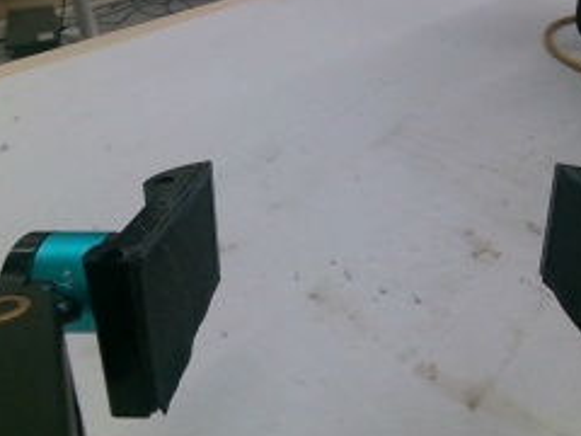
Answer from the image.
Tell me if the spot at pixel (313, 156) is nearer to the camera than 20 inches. yes
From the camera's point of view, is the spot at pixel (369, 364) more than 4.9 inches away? yes
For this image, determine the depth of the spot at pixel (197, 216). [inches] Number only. 3.6
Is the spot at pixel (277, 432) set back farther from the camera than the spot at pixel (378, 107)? no
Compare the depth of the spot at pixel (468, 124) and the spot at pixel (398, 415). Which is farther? spot at pixel (468, 124)
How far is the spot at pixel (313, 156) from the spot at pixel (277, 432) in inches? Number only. 6.2
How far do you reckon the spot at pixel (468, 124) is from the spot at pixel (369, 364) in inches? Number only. 7.2
